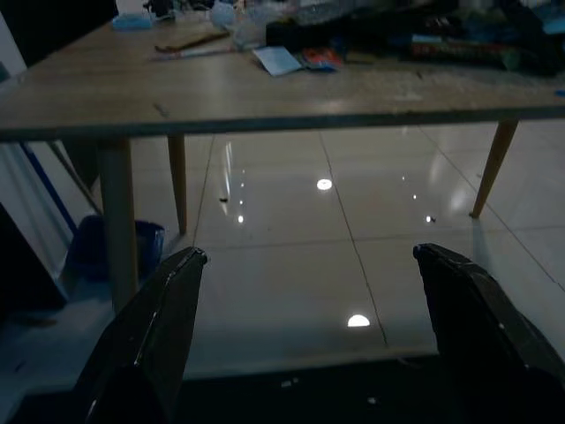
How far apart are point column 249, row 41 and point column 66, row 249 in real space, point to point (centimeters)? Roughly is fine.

88 centimeters

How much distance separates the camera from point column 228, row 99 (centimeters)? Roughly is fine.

44 centimeters

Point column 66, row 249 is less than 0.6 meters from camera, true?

No

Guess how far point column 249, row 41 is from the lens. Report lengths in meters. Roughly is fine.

0.63 meters

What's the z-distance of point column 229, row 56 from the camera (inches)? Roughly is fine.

23 inches

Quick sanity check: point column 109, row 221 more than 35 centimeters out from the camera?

Yes

